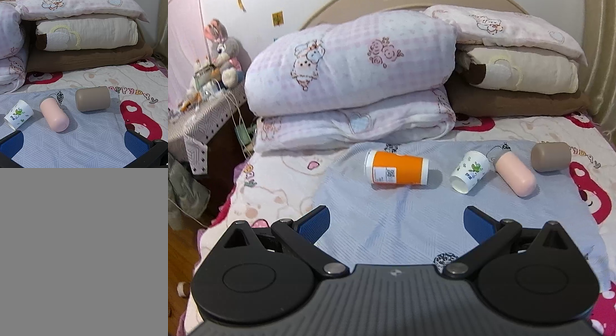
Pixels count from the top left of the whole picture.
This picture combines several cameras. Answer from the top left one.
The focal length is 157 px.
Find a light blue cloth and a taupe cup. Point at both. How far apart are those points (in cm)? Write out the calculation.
Light blue cloth: pixel (73, 145), depth ≈ 41.8 cm
Taupe cup: pixel (92, 98), depth ≈ 48.0 cm
Gap in the image plane ≈ 14.1 cm
Depth gap = 48.0 − 41.8 = 6.2 cm
Distance = √(gap in the image plane² + depth gap²) = √(14.1² + 6.2²) = 15.4 cm
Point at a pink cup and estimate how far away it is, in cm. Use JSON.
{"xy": [54, 115], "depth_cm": 43.7}
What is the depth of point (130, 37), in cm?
67.0
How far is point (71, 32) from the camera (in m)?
0.618
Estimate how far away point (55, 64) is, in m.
0.698
